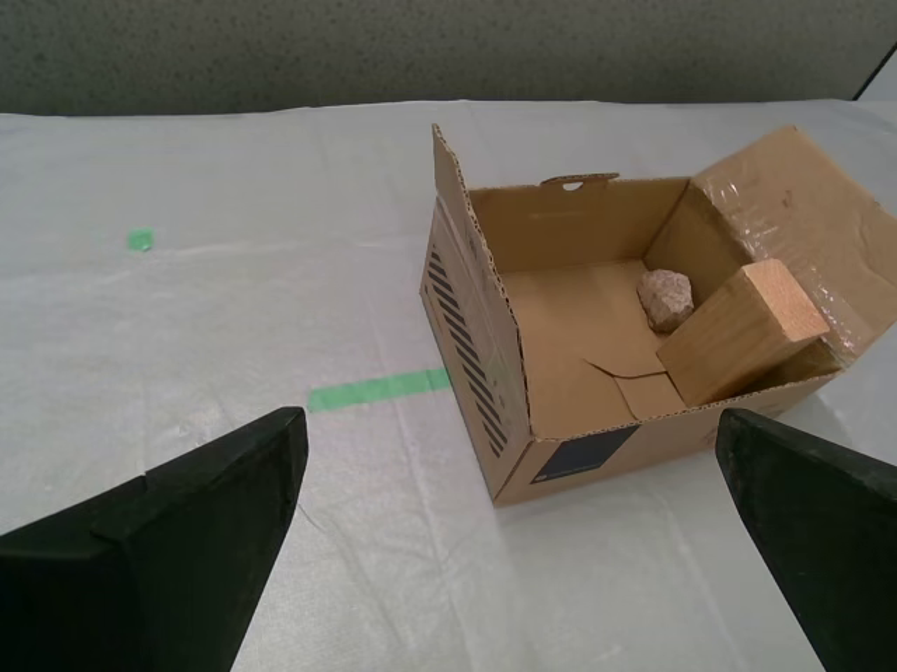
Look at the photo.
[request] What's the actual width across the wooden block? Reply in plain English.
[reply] 6.1 centimetres
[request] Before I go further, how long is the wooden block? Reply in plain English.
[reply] It's 11.2 centimetres long.
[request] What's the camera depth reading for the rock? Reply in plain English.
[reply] Looks like 43.8 centimetres.
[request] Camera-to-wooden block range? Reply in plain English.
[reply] Looks like 36.1 centimetres.
